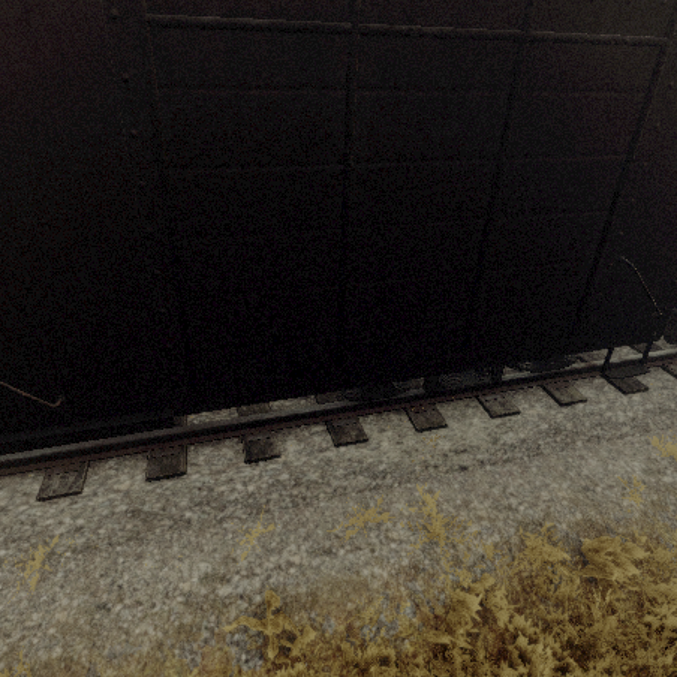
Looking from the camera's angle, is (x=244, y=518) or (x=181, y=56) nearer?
(x=181, y=56)

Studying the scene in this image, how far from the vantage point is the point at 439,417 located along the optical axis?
20.0 feet

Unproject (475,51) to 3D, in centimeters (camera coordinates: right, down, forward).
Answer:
(100, -210, 339)

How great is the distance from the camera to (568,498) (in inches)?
212

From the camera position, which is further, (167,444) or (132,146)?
(167,444)

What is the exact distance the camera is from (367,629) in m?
4.40

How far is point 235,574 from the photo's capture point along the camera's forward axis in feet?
14.8

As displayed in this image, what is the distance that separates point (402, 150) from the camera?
3635 mm

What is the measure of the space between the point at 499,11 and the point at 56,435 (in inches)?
185

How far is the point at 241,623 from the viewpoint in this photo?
4.00m

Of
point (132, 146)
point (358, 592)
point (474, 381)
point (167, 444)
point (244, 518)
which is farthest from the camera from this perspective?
point (474, 381)

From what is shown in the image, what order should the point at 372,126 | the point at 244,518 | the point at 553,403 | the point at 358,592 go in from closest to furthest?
the point at 372,126
the point at 358,592
the point at 244,518
the point at 553,403

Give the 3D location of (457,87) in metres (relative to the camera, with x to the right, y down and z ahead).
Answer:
(0.89, -1.89, 3.50)

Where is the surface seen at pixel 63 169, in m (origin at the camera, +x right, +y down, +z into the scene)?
(-1.79, -1.10, 3.04)

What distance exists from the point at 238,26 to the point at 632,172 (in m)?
3.68

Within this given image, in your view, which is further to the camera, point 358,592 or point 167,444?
point 167,444

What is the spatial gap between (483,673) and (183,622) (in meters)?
2.63

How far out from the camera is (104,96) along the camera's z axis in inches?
114

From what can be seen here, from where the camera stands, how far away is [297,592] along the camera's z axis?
4450 millimetres

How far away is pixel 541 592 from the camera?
15.6ft

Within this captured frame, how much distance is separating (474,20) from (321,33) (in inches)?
44.5

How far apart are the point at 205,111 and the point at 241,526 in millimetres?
3859

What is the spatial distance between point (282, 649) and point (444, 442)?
9.01 ft
